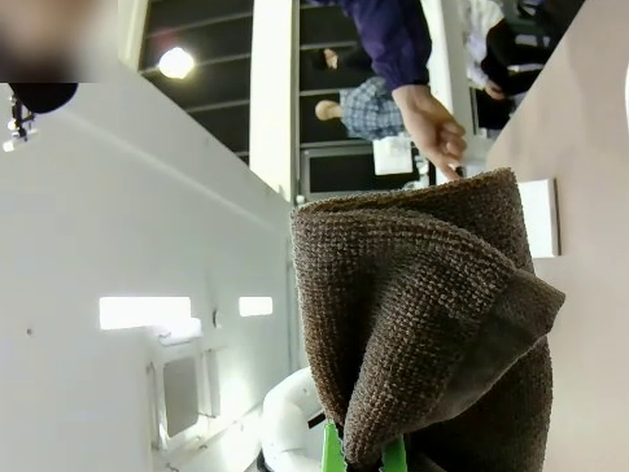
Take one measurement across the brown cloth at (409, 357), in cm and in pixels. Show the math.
True span ≈ 6.5 cm
Endpoints: (313, 375), (544, 334)
Span in pixels = √((544 - 313)² + (375 - 334)²) = 235 px
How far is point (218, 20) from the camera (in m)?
5.423
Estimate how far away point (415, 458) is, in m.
0.123
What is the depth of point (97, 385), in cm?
220.7
